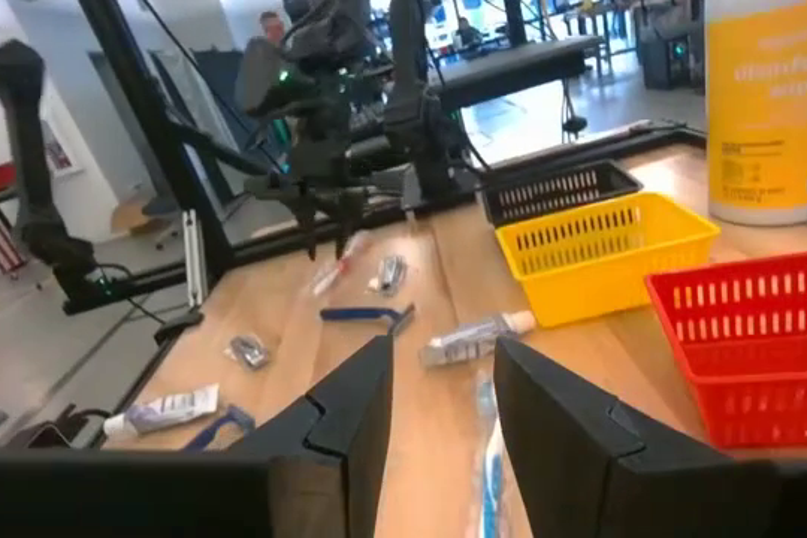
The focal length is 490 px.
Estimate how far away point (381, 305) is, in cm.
51.8
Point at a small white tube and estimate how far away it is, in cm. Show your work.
Pixel: (174, 410)
Opposite edges: (103, 429), (217, 398)
Size in the image = sqrt((217 - 103)^2 + (429 - 398)^2) = 118 px
Real size ≈ 10.1 cm
Distance from the camera = focal length * real size / size in the image = 490 * 10.1 / 118 = 41.9 cm
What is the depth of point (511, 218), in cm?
52.6
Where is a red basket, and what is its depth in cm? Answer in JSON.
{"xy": [774, 322], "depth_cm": 31.8}
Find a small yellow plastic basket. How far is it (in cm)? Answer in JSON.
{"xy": [562, 251], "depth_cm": 46.6}
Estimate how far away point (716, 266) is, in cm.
31.8
